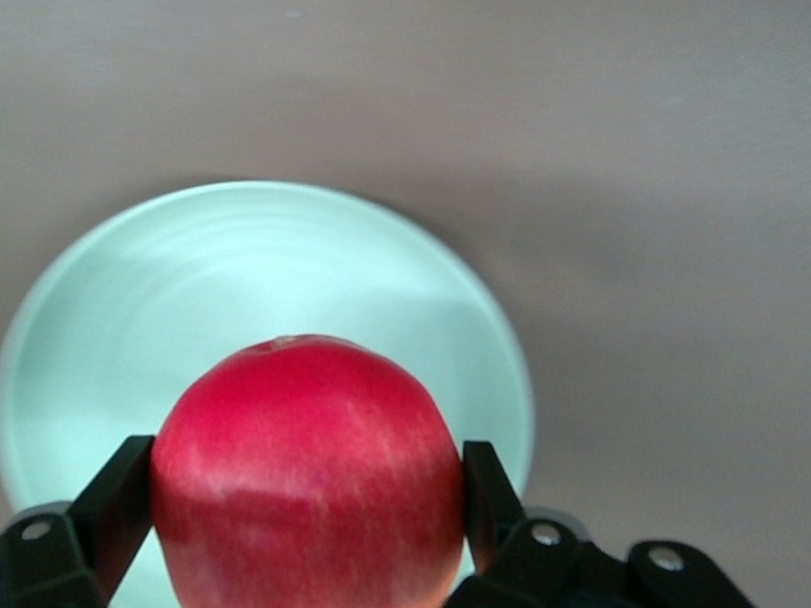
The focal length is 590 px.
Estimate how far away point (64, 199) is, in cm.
25.4
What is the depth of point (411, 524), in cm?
12.5
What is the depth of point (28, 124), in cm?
24.8
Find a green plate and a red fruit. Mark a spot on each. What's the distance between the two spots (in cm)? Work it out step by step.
Green plate: pixel (260, 258), depth ~ 25.3 cm
Red fruit: pixel (307, 472), depth ~ 12.2 cm
Gap in the image plane ~ 5.1 cm
Depth gap = 25.3 - 12.2 = 13.1 cm
Total distance = sqrt(gap in the image plane**2 + depth gap**2) = sqrt(5.1**2 + 13.1**2) = 14.1 cm
